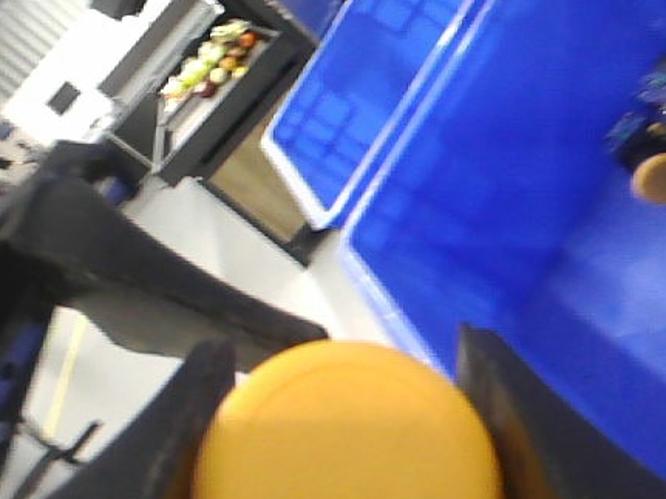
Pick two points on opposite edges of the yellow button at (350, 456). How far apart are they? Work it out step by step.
Physical size: about 3.5 cm
Edges: (198, 456), (495, 456)
Size in pixels = 495 - 198 = 297 px
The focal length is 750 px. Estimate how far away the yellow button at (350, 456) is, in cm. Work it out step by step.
Distance = focal length * physical size / size in pixels = 750 * 3.5 / 297 = 8.8 cm
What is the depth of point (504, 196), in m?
0.58
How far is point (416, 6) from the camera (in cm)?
93.7
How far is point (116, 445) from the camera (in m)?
0.08
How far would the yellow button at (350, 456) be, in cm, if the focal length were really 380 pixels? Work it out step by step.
Distance = focal length * physical size / size in pixels = 380 * 3.5 / 297 = 4.5 cm
